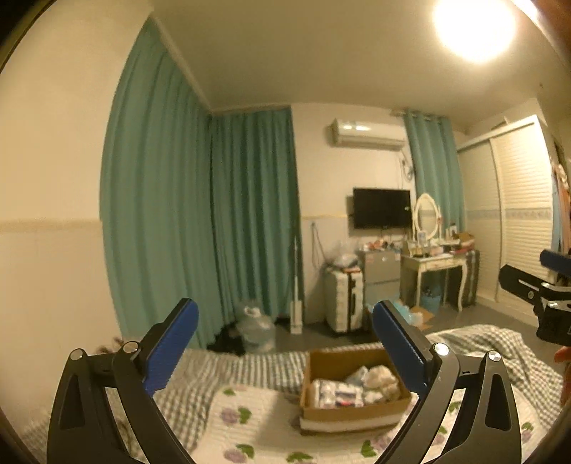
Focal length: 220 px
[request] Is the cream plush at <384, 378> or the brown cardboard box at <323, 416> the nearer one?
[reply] brown cardboard box
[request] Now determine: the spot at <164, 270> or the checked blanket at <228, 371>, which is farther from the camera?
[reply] spot at <164, 270>
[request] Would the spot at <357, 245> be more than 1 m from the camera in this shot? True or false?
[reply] True
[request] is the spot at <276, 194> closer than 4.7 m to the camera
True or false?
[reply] True
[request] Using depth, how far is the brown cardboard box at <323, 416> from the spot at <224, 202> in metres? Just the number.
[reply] 2.16
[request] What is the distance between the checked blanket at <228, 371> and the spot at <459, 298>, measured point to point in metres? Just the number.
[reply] 2.53
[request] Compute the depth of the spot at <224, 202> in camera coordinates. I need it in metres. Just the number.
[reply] 2.21
